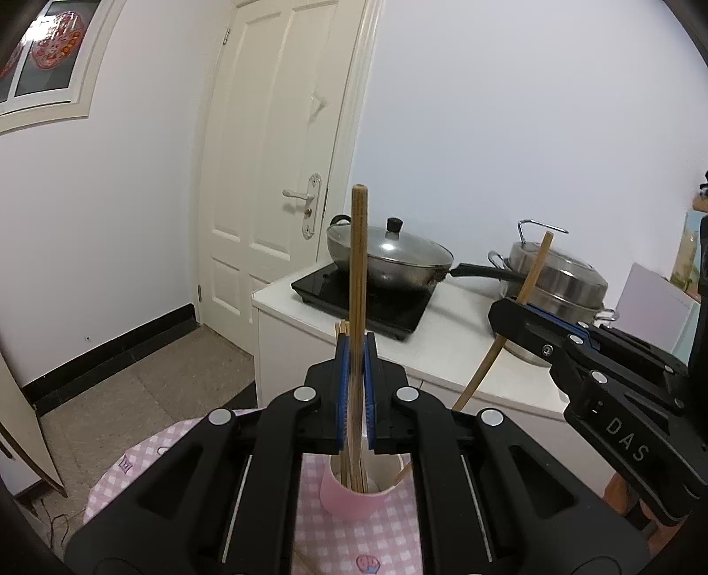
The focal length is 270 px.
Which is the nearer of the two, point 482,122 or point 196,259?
point 482,122

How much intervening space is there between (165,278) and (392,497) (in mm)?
1613

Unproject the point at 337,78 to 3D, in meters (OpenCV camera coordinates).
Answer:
(-0.069, -0.719, 0.831)

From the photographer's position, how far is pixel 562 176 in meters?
0.635

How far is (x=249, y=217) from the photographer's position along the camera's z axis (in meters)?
1.181

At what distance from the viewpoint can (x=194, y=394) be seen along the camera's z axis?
3.503 ft

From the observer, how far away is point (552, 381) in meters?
0.445

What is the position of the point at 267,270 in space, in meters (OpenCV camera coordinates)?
(-0.408, -0.012, 1.215)

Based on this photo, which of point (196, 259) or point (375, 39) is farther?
point (196, 259)

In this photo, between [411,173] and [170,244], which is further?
[170,244]

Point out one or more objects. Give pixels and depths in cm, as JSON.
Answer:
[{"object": "pink cup", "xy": [354, 497], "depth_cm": 19.9}, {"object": "lidded wok", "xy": [389, 257], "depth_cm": 59.1}, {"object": "white door", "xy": [274, 177], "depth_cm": 106.5}, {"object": "black induction hob", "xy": [372, 301], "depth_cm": 58.4}, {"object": "steel steamer pot", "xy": [553, 283], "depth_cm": 45.1}, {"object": "white counter", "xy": [447, 340], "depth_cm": 55.6}]

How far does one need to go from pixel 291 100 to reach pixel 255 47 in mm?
450

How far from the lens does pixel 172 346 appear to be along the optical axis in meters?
1.319

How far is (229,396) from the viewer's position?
1.133m

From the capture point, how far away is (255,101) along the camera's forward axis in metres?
1.001

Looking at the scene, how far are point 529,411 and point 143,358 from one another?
1.729m

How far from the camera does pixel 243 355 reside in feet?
4.711

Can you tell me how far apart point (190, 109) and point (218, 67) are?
0.277 metres
